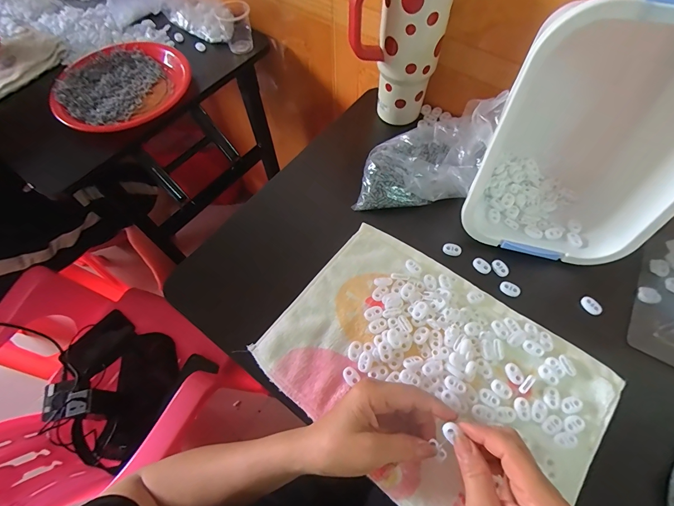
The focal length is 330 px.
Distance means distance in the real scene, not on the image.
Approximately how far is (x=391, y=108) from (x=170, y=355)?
2.514 feet

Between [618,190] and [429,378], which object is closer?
[429,378]

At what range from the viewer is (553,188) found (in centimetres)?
46.7

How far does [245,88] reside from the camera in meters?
0.717

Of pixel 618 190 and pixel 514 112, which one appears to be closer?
pixel 514 112

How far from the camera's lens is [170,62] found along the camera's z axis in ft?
2.046

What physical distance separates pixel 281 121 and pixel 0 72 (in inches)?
22.68

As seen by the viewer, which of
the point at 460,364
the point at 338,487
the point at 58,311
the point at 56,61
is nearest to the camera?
the point at 460,364

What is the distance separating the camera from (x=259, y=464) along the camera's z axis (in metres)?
0.304

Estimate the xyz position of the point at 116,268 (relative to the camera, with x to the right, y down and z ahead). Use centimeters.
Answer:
(-91.5, 6.8, 136.0)

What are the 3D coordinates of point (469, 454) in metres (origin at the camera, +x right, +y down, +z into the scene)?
(0.107, 0.163, 0.261)

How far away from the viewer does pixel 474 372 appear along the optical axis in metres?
0.348

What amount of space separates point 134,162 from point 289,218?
0.424 metres

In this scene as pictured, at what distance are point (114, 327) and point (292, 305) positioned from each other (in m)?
0.732

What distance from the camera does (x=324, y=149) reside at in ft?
1.853

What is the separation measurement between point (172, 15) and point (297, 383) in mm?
820

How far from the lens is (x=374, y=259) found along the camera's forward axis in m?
0.425

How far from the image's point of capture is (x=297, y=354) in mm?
367

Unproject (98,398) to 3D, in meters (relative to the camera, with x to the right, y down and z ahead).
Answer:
(-0.564, 0.345, 0.764)

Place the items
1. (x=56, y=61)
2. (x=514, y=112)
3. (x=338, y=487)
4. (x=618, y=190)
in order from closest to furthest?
(x=514, y=112) < (x=618, y=190) < (x=338, y=487) < (x=56, y=61)

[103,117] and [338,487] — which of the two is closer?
[338,487]

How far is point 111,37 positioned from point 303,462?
87.1cm

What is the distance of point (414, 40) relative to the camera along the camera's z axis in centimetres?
42.7
